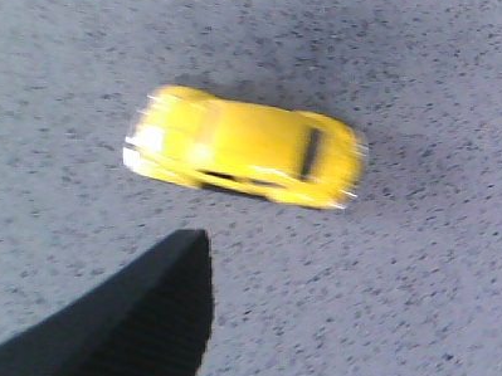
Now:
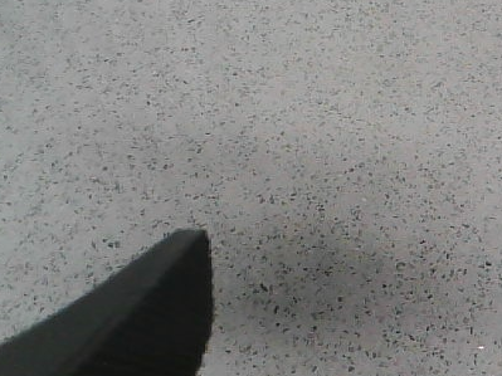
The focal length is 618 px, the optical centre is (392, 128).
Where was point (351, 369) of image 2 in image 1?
out of view
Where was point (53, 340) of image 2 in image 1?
on the gripper
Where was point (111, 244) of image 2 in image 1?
out of view
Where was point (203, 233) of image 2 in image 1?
on the gripper
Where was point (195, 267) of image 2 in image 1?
on the gripper
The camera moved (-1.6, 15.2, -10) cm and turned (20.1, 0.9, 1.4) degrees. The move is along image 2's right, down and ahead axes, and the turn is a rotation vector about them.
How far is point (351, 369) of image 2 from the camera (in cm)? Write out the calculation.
Match in image 1: out of view, so can't triangulate
Estimated depth ≈ 30.0 cm
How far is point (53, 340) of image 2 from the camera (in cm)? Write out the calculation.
Match in image 1: it moves with the camera, so can't triangulate
Estimated depth ≈ 8.0 cm
